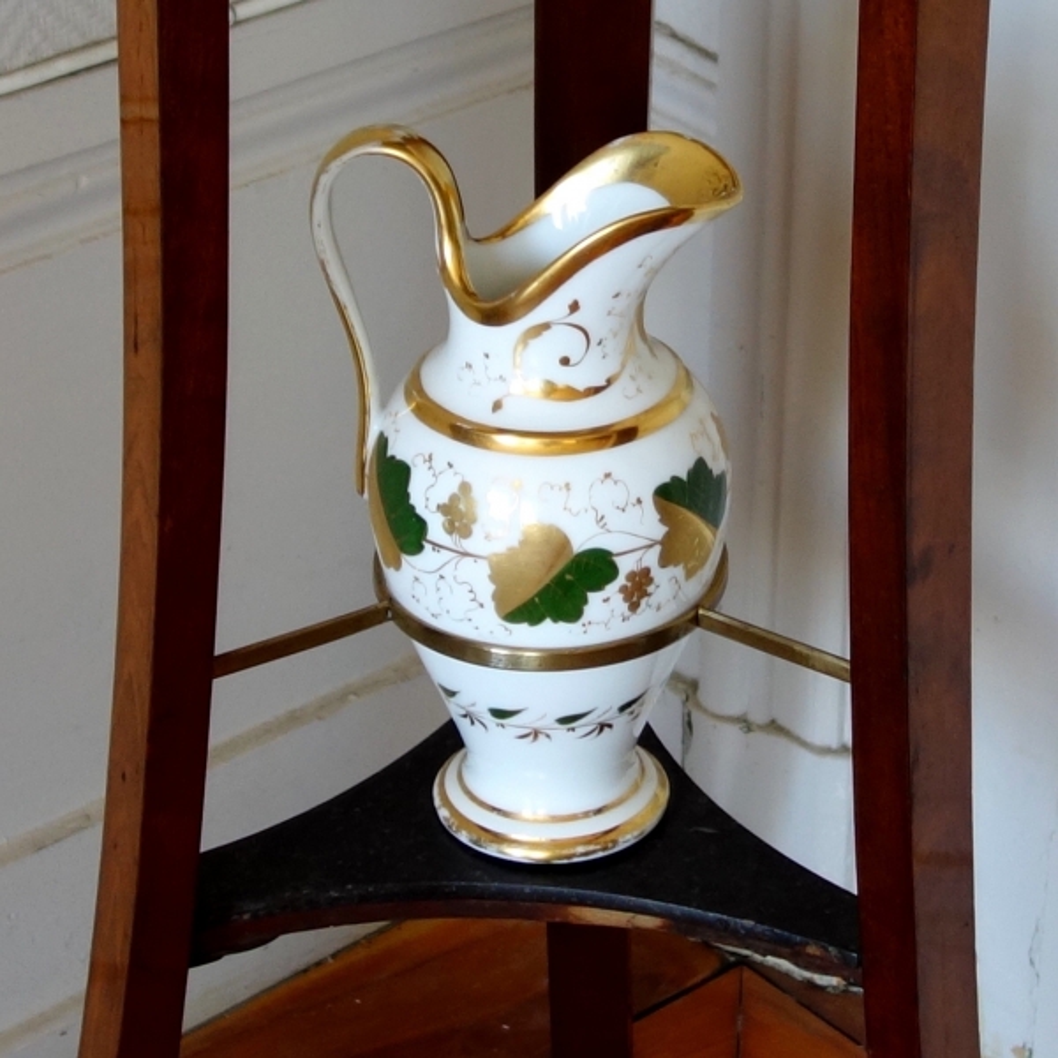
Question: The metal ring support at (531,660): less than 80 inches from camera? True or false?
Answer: true

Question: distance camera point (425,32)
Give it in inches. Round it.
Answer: 50

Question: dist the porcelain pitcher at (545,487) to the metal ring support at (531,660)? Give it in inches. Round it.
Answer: 3

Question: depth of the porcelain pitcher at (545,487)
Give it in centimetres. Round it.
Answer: 95

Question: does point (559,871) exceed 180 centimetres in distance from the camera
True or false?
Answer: false

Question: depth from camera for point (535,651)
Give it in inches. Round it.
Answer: 39

